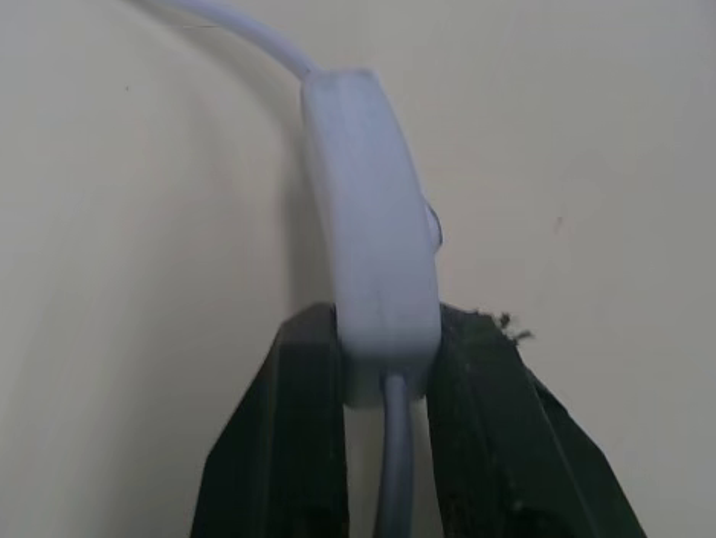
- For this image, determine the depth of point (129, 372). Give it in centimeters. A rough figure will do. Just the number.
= 11
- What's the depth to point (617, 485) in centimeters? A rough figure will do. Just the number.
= 6
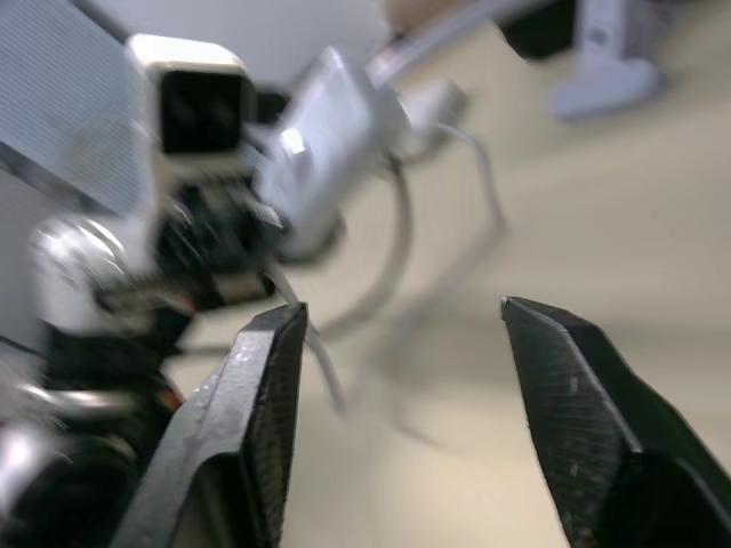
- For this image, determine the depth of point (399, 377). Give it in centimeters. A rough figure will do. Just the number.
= 31
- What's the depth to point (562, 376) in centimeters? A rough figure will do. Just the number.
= 7
